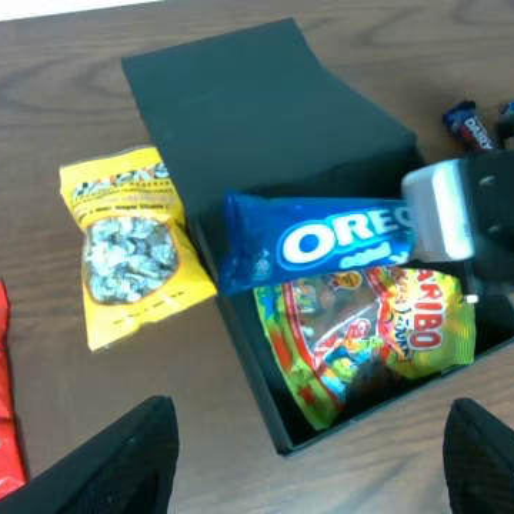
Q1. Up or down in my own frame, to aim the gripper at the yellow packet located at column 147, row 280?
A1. down

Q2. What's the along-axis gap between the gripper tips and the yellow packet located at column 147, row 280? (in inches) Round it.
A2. 10 inches

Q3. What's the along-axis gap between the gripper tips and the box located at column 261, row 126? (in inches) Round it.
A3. 14 inches

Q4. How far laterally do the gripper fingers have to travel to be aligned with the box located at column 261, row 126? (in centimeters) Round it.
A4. 4 centimeters left

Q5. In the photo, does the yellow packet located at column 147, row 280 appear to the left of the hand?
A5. yep

